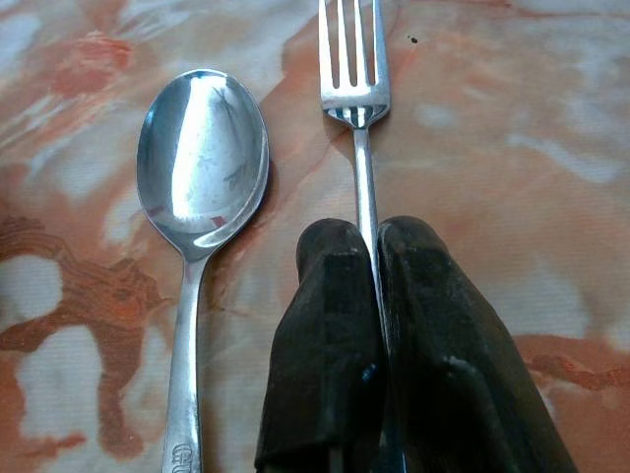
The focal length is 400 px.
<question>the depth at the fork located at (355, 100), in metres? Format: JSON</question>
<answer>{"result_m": 0.13}</answer>
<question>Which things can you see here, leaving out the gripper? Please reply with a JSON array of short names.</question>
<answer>["spoon", "fork", "marbled surface"]</answer>
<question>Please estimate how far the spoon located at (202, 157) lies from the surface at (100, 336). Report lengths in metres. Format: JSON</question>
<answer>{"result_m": 0.06}</answer>
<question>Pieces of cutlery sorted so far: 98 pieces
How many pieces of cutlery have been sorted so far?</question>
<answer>So far, 98 pieces of cutlery have been sorted.</answer>
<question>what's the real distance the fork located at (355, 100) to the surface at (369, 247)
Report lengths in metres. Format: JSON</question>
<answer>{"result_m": 0.05}</answer>
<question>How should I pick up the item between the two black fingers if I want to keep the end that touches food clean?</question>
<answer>Hold it by the handle and avoid touching the prongs.</answer>
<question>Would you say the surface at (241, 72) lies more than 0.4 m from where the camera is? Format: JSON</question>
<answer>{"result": false}</answer>
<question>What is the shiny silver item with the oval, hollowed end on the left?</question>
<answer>A metal spoon</answer>
